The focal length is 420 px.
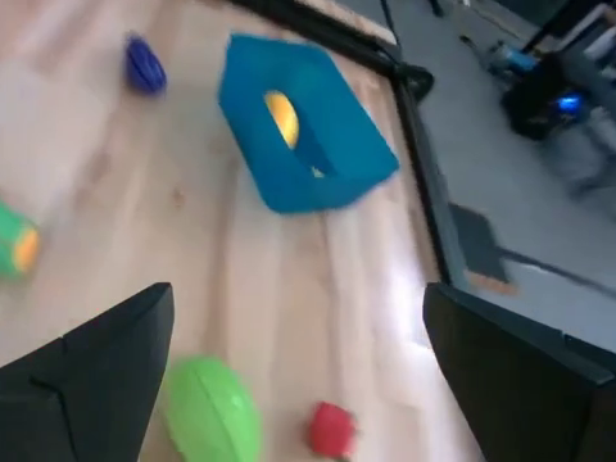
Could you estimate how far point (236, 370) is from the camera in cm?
28.6

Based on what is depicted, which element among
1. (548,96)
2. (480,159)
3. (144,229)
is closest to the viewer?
(144,229)

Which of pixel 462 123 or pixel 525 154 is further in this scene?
pixel 525 154

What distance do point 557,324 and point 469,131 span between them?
4.608 ft

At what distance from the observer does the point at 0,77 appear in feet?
1.049

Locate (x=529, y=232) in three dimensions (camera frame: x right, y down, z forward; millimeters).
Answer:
(1279, 11, 2549)

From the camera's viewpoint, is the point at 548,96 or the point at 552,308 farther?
the point at 548,96

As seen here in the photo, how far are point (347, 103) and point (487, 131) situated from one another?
2984 millimetres

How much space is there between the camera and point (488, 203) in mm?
2514

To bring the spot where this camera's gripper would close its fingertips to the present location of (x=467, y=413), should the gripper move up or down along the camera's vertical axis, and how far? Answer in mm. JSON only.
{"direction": "down", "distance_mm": 21}

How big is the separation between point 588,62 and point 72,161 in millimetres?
4105

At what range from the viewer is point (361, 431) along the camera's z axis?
0.307m

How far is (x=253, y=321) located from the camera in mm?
314

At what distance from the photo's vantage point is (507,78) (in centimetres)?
390.8

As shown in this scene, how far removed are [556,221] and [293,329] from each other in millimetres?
2953

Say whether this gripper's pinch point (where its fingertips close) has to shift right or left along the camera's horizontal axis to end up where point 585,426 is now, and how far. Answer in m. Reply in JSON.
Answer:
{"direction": "right", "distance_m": 0.039}

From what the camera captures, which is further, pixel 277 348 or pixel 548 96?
pixel 548 96

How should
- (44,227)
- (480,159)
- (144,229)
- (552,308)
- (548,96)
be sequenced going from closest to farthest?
1. (44,227)
2. (144,229)
3. (552,308)
4. (480,159)
5. (548,96)

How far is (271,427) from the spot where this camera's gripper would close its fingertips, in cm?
20.2

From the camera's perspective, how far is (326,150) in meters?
0.477

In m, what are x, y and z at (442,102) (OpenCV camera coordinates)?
(0.936, -0.910, 3.039)

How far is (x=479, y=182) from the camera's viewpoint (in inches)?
102.77

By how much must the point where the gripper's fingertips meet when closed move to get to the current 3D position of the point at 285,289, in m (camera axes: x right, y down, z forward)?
(-0.020, 0.030, 0.235)

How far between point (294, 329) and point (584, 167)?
3.904 meters

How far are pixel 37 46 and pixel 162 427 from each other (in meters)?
0.347

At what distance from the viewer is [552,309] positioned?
219.8cm

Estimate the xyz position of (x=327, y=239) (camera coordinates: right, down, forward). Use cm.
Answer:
(1.8, 0.8, 40.3)
